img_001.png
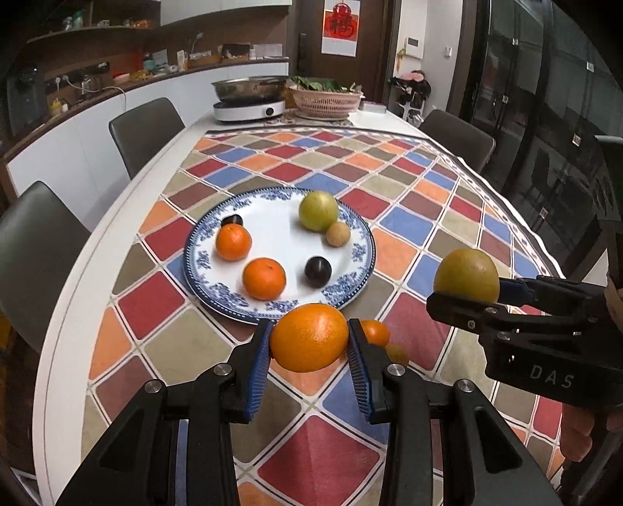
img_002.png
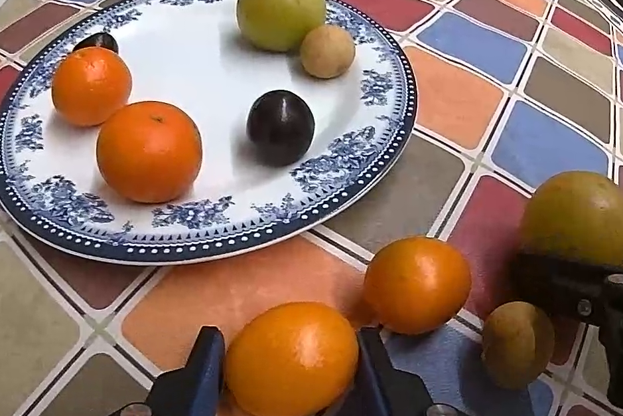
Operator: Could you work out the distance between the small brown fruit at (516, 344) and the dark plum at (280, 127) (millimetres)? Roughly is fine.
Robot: Approx. 113 millimeters.
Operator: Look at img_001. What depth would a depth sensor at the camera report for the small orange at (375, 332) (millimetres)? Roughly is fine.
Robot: Approx. 182 millimeters.
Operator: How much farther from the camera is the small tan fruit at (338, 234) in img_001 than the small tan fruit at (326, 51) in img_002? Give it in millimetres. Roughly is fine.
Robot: 84 millimeters.
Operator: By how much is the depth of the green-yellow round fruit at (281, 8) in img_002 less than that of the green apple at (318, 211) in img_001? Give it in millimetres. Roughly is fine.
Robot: 87 millimeters.
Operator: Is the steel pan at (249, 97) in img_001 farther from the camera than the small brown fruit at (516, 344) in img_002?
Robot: Yes.
